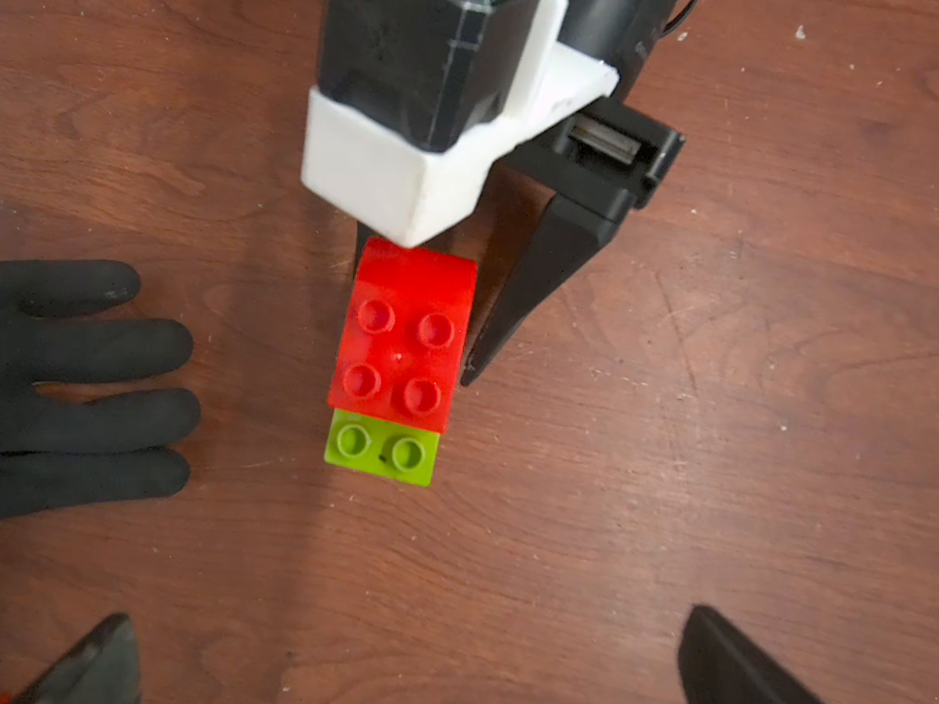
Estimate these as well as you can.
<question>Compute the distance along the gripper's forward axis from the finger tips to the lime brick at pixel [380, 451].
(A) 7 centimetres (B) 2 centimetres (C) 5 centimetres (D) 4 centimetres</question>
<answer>A</answer>
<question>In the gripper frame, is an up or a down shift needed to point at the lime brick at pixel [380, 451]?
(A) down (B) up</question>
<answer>A</answer>
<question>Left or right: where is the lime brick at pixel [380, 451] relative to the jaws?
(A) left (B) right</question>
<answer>A</answer>
